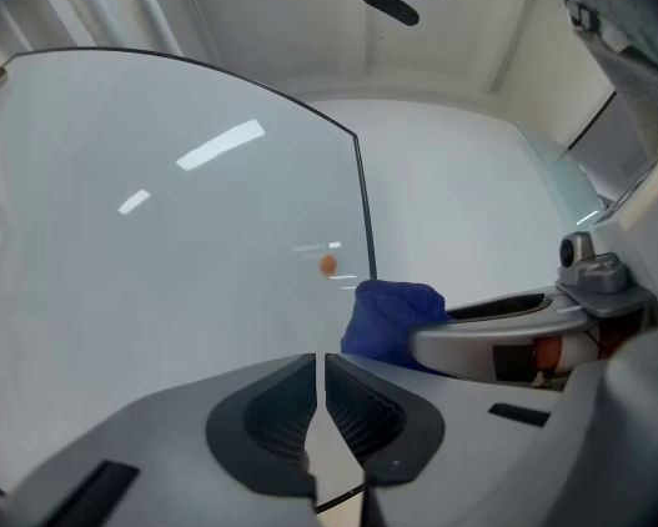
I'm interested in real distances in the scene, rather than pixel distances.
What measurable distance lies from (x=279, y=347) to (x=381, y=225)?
0.615 meters

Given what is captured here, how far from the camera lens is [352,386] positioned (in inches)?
3.18

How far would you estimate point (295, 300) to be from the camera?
0.270 metres

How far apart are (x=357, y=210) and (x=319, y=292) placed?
22.2 cm

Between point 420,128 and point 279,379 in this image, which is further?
point 420,128

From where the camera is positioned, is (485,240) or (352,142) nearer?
(352,142)

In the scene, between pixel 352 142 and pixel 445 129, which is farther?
pixel 445 129

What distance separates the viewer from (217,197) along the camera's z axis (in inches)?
9.31

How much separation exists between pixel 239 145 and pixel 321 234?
21.6cm

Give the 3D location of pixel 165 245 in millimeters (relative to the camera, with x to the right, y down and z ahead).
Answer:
(-197, -21, 184)

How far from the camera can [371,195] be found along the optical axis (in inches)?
30.07

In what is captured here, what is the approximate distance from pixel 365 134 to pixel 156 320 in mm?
1126

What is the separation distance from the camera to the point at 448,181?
777 mm

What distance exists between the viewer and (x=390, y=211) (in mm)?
737

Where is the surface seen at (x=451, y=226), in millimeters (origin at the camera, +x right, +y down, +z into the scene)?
(515, -154, 705)

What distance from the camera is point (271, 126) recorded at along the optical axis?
1.087 ft

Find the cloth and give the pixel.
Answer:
[390,315]

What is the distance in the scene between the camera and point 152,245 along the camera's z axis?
174mm
